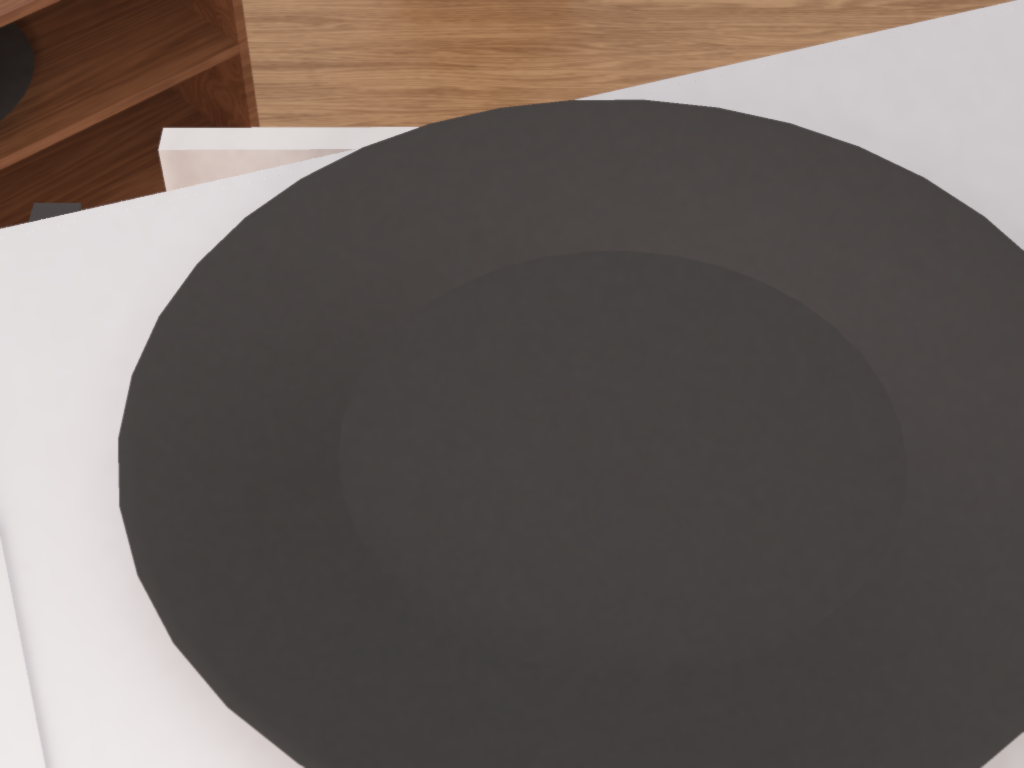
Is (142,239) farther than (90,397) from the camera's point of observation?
Yes

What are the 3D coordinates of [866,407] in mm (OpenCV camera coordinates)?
(89, 6, 445)

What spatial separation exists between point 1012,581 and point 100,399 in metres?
0.228

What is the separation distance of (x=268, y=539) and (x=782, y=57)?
0.798ft

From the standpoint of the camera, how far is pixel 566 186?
495mm

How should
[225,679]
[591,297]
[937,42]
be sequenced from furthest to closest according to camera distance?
[937,42] → [591,297] → [225,679]

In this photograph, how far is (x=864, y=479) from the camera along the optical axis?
0.429m

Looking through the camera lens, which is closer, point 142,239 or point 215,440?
point 215,440

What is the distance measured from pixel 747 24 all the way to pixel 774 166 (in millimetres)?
2290

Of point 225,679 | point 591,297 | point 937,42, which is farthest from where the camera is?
point 937,42

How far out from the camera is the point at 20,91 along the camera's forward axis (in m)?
1.651

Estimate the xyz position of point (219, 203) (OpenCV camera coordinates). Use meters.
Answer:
(-0.083, -0.052, 0.507)

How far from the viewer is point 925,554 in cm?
40.9

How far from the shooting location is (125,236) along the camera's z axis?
0.498 meters

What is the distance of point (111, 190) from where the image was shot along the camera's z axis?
179.5 centimetres

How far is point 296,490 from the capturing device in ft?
1.388

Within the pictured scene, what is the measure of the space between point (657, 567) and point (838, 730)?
0.199 ft

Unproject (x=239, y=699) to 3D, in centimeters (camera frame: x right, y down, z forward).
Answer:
(-5.7, 6.6, 37.2)

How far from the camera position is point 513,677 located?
1.272 ft

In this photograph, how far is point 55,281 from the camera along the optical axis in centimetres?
48.5

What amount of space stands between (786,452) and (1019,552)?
0.202 ft

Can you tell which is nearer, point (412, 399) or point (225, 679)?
point (225, 679)

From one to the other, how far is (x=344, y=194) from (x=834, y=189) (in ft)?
0.442
